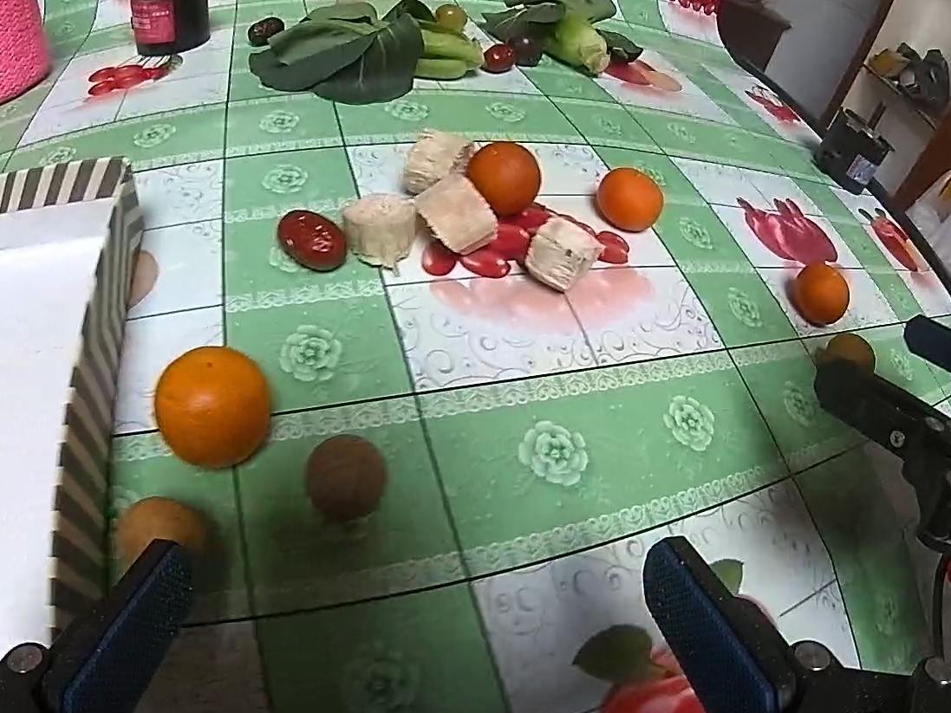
1. Range to the orange seen at (210, 395) in metres? Reply in plain English.
Looks like 0.128 m.
2. how far away is the small round brown fruit seen at (345, 474) from the orange seen at (210, 395)
[metres] Reply in plain English.
Straight line: 0.043 m.
3. What's the grasp width for the small round brown fruit seen at (345, 474) in metres? Reply in plain English.
0.023 m or so.
